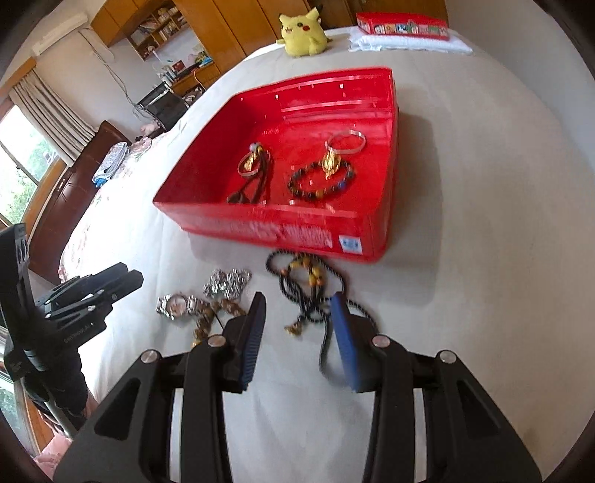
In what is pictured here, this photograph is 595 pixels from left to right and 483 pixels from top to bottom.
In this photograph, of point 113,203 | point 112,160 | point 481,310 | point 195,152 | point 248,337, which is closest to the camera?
point 248,337

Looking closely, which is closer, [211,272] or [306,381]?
[306,381]

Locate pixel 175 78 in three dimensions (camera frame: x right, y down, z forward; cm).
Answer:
(-161.4, -217.3, 208.1)

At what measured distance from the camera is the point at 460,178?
0.177 m

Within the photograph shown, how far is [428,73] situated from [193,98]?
2444 mm

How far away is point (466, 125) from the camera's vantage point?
20.4 cm

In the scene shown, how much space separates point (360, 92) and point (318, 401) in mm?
340

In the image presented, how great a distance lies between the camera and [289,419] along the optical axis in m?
0.134

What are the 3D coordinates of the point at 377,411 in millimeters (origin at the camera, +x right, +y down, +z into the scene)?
(21, 46, 47)

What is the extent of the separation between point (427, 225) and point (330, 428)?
0.177 meters

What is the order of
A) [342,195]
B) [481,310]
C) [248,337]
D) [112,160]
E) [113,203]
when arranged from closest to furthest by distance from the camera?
[248,337] < [481,310] < [342,195] < [113,203] < [112,160]

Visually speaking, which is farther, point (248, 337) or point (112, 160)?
point (112, 160)

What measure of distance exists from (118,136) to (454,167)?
292.8cm

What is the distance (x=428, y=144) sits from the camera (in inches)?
8.24

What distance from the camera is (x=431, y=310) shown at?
0.140 meters

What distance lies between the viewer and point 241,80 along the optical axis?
550 millimetres

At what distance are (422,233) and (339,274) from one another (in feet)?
0.256

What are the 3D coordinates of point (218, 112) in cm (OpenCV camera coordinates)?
(-12.1, -19.7, 28.8)

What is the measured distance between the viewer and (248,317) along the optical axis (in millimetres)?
93

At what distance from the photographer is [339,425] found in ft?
0.400

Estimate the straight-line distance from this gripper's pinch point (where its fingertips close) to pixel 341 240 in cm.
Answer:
5.4

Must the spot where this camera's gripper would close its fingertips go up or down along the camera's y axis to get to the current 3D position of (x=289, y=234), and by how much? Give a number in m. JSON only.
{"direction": "up", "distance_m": 0.043}

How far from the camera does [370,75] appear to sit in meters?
0.218

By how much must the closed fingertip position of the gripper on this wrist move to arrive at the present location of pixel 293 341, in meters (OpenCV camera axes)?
(-0.005, 0.039, 0.036)

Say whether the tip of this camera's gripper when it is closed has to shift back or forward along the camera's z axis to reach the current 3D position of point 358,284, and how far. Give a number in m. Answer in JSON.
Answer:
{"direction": "forward", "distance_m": 0.041}

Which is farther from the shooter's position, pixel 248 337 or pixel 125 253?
pixel 125 253

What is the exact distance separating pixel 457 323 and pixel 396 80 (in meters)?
0.385
